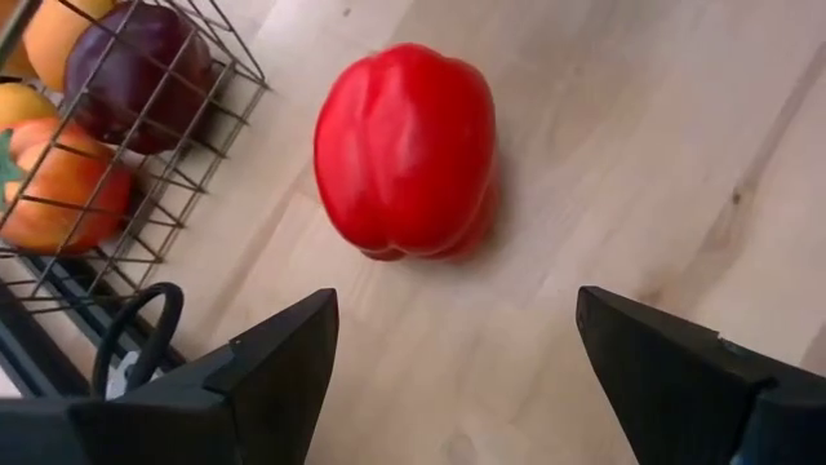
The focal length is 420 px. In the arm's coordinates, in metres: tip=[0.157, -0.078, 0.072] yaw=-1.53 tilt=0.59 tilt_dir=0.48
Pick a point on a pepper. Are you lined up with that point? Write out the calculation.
Pepper: at (405, 127)
Spot straight below the gripper: (492, 311)
Error right in the picture ≈ -0.020 m
Error up in the picture ≈ 0.064 m
Picture right, in the arm's axes = (cos(yaw), sin(yaw)) = (cos(-1.53), sin(-1.53)) = (0.041, -0.999)
Picture up, in the arm's axes = (-sin(yaw), cos(yaw)) = (0.999, 0.041)
Move = error right × picture right + error up × picture up = -0.020 × (0.041, -0.999) + 0.064 × (0.999, 0.041) = (0.063, 0.023) m
Goal = tip + move = (0.157, -0.078) + (0.063, 0.023) = (0.220, -0.055) m
Distance to move = √(0.063² + 0.023²) = 0.067 m
Lined up (within 0.02 m)? 0.067 ≥ 0.02, so no
